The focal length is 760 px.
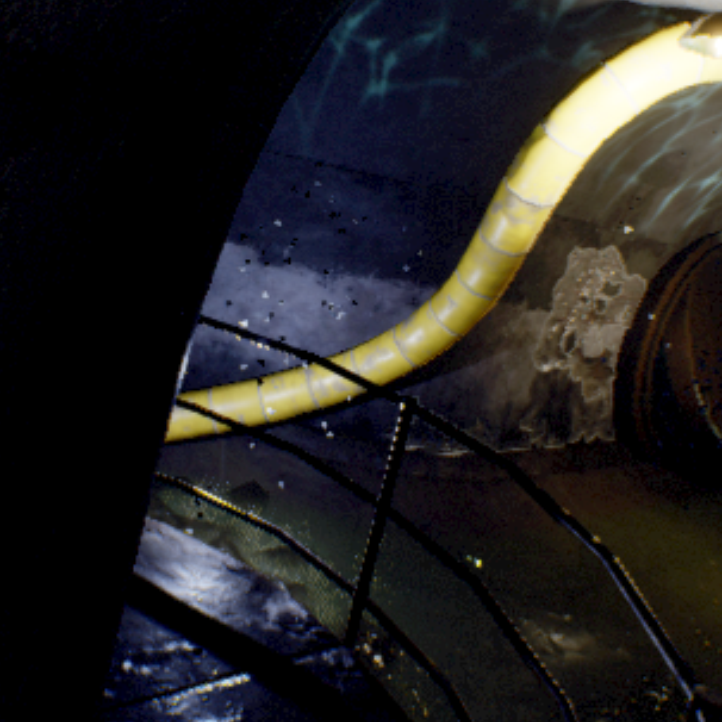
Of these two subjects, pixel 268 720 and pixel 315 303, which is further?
pixel 315 303

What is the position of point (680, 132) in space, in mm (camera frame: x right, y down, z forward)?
(3026, -2198, 7206)

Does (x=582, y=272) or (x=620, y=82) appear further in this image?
(x=582, y=272)

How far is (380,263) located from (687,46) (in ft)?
11.7

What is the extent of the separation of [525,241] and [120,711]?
412 centimetres

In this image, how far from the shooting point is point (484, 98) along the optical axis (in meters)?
6.36

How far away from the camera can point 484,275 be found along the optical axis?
601 cm

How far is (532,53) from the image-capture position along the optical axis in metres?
5.93

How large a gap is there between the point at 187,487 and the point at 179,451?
9.55ft

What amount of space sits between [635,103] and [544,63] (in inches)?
54.8

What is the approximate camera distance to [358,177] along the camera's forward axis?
688 centimetres

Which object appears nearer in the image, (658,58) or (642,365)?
(658,58)

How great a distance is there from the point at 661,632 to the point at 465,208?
540cm

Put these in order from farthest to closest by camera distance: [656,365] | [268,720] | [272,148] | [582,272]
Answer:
[656,365] → [582,272] → [272,148] → [268,720]

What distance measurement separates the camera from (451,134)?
6618 millimetres

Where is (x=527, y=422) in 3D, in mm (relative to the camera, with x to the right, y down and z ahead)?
(1783, 627, 8460)

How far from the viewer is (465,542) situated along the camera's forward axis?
723 centimetres

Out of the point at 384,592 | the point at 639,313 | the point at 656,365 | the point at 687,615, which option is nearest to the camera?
the point at 384,592

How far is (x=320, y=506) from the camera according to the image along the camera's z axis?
7.05 metres

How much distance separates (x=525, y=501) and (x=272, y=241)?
3705mm

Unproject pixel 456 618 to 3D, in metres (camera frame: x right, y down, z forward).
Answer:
(0.73, 1.98, 6.30)

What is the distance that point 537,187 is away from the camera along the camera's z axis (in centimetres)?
534

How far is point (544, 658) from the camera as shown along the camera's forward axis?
239 inches
